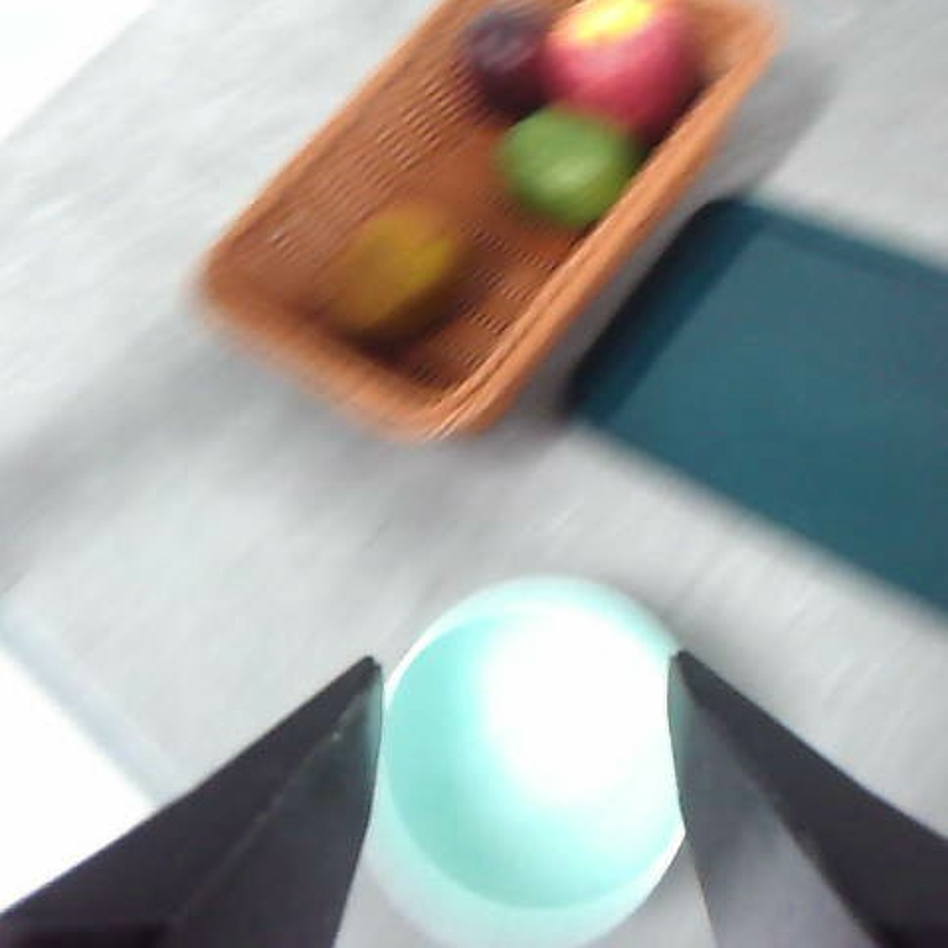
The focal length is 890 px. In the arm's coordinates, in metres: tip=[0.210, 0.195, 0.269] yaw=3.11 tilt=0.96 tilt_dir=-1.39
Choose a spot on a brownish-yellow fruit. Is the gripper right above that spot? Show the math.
Brownish-yellow fruit: pixel (392, 276)
Where the gripper would land: (717, 903)
Gap right in the picture ≈ -0.119 m
Gap up in the picture ≈ 0.275 m
Picture right, in the arm's axes = (cos(yaw), sin(yaw)) = (cos(3.11), sin(3.11)) = (-1.000, 0.032)
Picture up, in the arm's axes = (-sin(yaw), cos(yaw)) = (-0.032, -1.000)
Move = gap right × picture right + gap up × picture up = -0.119 × (-1.000, 0.032) + 0.275 × (-0.032, -1.000) = (0.110, -0.279) m
Target = tip + move = (0.210, 0.195) + (0.110, -0.279) = (0.320, -0.084) m
Length of the move = √(0.110² + (-0.279)²) = 0.300 m
Lined up (within 0.02 m)? 0.300 ≥ 0.02, so no
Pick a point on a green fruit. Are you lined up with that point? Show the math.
Green fruit: pixel (565, 161)
Where the gripper would land: (717, 903)
Gap right in the picture ≈ -0.029 m
Gap up in the picture ≈ 0.320 m
Picture right, in the arm's axes = (cos(yaw), sin(yaw)) = (cos(3.11), sin(3.11)) = (-1.000, 0.032)
Picture up, in the arm's axes = (-sin(yaw), cos(yaw)) = (-0.032, -1.000)
Move = gap right × picture right + gap up × picture up = -0.029 × (-1.000, 0.032) + 0.320 × (-0.032, -1.000) = (0.019, -0.321) m
Target = tip + move = (0.210, 0.195) + (0.019, -0.321) = (0.229, -0.126) m
Length of the move = √(0.019² + (-0.321)²) = 0.322 m
Lined up (within 0.02 m)? 0.322 ≥ 0.02, so no
